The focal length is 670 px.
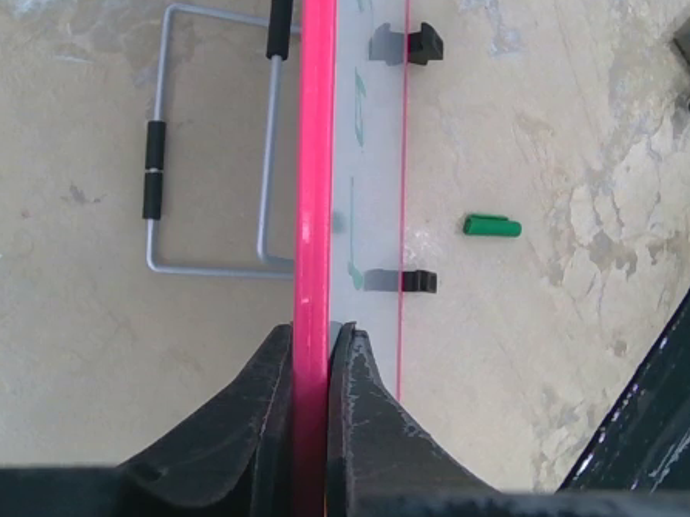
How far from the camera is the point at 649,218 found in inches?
20.00

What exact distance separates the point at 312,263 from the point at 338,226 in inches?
0.59

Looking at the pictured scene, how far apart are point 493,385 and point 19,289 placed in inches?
11.85

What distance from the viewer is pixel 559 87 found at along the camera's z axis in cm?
47.8

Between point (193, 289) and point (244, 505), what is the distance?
1.077 ft

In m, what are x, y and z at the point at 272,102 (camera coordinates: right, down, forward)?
(-0.044, -0.094, 0.397)

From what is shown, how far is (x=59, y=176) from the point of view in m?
0.355

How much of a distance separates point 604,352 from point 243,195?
29.2 cm

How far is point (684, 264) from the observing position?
521 mm

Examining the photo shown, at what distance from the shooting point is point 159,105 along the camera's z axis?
372mm

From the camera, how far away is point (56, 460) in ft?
1.167

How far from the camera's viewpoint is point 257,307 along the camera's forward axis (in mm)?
395

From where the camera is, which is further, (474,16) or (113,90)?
(474,16)

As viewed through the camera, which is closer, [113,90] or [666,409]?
[113,90]

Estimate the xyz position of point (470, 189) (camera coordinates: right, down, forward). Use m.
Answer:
(0.085, -0.047, 0.450)

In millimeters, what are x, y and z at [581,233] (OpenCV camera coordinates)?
(174, -18, 484)

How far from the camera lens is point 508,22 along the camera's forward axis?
462 mm

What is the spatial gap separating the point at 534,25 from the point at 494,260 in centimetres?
17.3

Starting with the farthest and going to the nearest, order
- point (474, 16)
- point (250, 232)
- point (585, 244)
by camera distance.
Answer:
point (585, 244), point (474, 16), point (250, 232)

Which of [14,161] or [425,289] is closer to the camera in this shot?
[14,161]

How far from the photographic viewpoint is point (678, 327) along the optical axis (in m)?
0.513

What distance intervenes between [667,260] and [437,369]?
0.714 ft

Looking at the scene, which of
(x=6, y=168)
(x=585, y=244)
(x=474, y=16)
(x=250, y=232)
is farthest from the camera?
(x=585, y=244)
